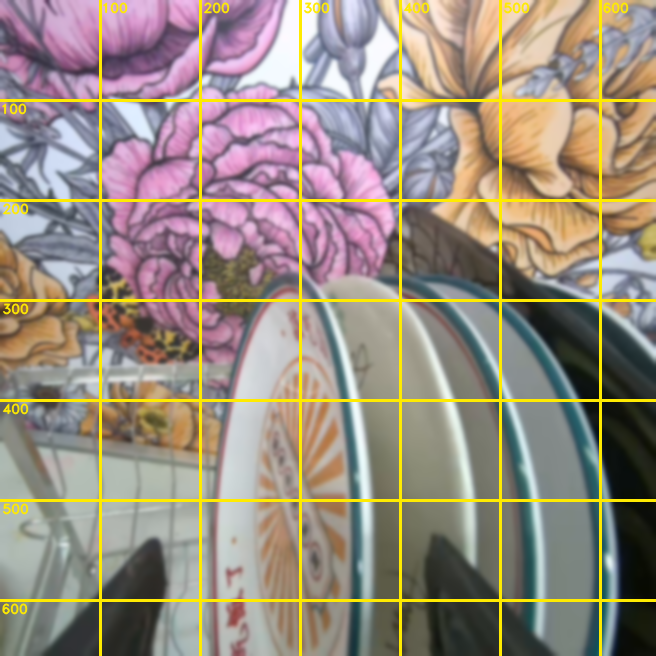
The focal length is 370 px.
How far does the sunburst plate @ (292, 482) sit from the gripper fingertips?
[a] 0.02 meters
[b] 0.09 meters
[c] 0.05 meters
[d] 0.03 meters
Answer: [c]
